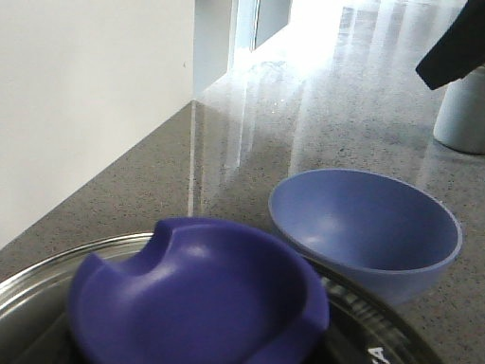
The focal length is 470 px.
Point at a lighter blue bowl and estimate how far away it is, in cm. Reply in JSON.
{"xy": [371, 227], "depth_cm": 44.6}
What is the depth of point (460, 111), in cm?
62.6
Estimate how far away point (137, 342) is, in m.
0.113
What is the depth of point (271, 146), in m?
0.636
